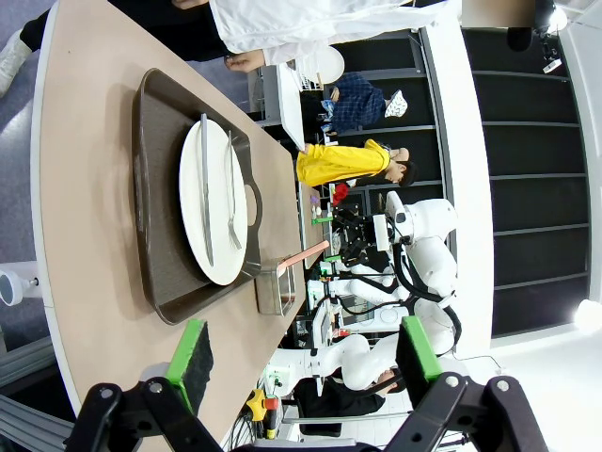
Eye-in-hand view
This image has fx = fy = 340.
**Question:** Next: depth of the fork at (233, 196) minus depth of the plate at (213, 235).
**Answer:** How much farther the fork at (233, 196) is than the plate at (213, 235) from the camera: 7.9 cm.

**Question:** Which is at a greater distance from the camera, the knife at (204, 188) or the pan at (277, 286)?
**Answer:** Seen from the camera, of the knife at (204, 188) and the pan at (277, 286) the further one is the pan.

**Question:** Guess how far the tray at (150, 255) is from the lens.
**Answer:** The camera is separated from the tray at (150, 255) by 32.3 cm.

**Question:** camera to point (591, 260) distance pls
**Answer:** The range from the camera to point (591, 260) is 377.0 cm.

**Question:** Along the camera's depth axis, how much farther is point (560, 50) than point (415, 350)?
**Answer:** Along the optical axis, point (560, 50) is offset behind point (415, 350) by 354.5 cm.

**Question:** The bench at (85, 188) or point (351, 430), which one's closer?
**Answer:** Of point (351, 430) and the bench at (85, 188), nearest the camera position is the bench at (85, 188).

**Question:** What's the depth of point (129, 334) in this frame?
**Answer:** The distance from the camera to point (129, 334) is 30.3 cm.

